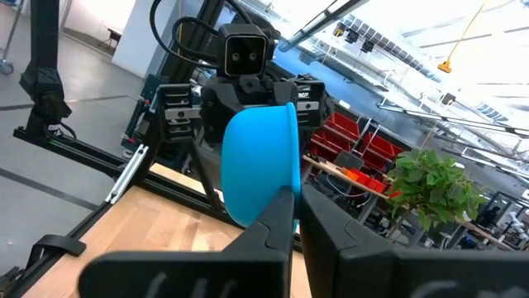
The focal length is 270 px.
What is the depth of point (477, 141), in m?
4.794
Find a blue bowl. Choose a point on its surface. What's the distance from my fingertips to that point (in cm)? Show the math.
Where the fingertips would meet: pixel (291, 196), depth ≈ 10.9 cm
Blue bowl: pixel (259, 161), depth ≈ 10.9 cm
Forward = object depth − fingertip depth = 10.9 − 10.9 = 0.0 cm
Right of the fingertips ≈ -1.3 cm
Down from the fingertips ≈ -1.4 cm
Total distance = √(forward² + right² + down²) = √(0.0² + (-1.3)² + (-1.4)²) = 1.9 cm
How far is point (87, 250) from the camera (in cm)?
42.2
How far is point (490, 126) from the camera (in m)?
4.404
